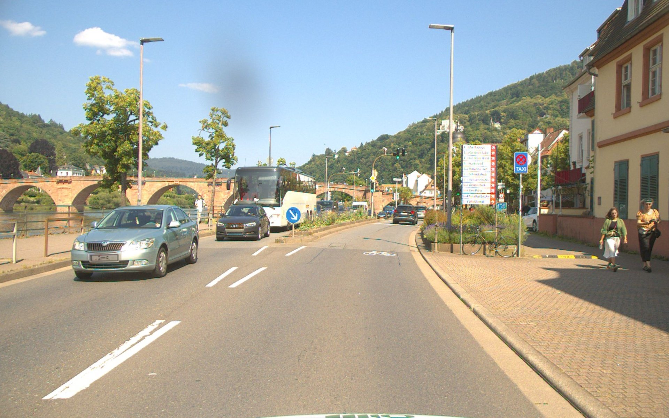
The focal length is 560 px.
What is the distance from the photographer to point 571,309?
8.12 meters

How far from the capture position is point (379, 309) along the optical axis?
26.9 ft

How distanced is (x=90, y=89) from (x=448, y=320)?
2091cm

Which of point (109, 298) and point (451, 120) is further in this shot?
point (451, 120)

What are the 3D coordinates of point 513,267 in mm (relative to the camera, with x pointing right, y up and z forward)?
(4245, -1441, 13745)

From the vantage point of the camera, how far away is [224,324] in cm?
710

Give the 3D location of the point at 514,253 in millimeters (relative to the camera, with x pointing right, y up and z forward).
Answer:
(5475, -1447, 17680)

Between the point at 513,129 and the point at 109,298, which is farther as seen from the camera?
the point at 513,129

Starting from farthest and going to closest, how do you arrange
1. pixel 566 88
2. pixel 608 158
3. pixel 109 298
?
pixel 566 88 → pixel 608 158 → pixel 109 298

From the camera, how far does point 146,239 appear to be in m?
11.3

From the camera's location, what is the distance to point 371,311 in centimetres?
802

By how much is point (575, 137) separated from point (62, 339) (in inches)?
1706

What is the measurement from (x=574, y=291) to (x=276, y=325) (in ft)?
18.2

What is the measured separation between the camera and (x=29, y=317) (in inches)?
298

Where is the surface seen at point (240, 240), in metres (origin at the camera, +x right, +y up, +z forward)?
(-3.89, -1.32, 22.12)

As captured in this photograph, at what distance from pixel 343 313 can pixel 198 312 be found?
2031 millimetres

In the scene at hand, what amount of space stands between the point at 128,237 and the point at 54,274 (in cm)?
247

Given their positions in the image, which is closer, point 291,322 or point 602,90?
point 291,322

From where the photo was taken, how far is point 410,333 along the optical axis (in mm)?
6714

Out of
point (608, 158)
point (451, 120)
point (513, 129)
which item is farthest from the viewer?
point (513, 129)

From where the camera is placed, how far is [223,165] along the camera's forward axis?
36986 mm

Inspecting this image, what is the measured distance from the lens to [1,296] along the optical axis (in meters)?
9.54

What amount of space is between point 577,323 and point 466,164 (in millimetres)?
10785
